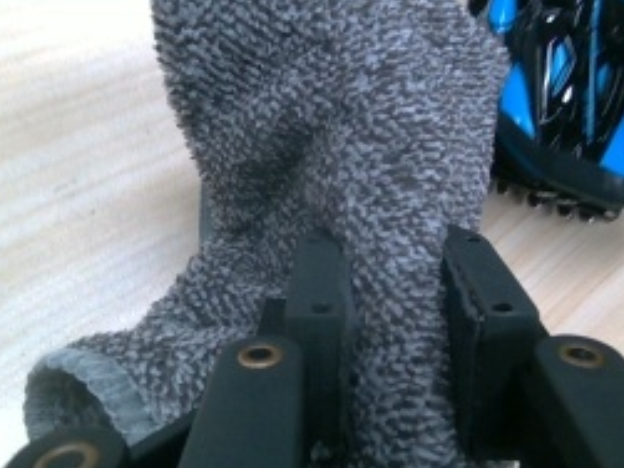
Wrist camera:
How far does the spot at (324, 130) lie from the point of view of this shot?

It's about 0.097 m away.

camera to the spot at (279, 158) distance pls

Depth: 0.102 m.

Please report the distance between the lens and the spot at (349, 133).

I'd estimate 0.093 m.

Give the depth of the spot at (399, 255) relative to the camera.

Approximately 0.087 m.

